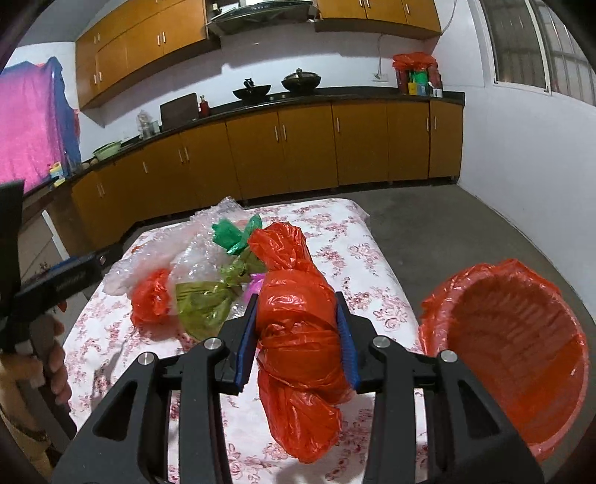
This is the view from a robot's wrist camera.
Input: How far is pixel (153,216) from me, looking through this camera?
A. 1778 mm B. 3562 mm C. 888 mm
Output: A
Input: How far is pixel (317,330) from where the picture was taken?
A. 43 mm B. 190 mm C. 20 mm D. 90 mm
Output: D
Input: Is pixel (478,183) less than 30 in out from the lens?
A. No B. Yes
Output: A
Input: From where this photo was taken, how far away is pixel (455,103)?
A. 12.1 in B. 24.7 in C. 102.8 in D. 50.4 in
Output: D
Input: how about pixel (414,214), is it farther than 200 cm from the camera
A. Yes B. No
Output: B
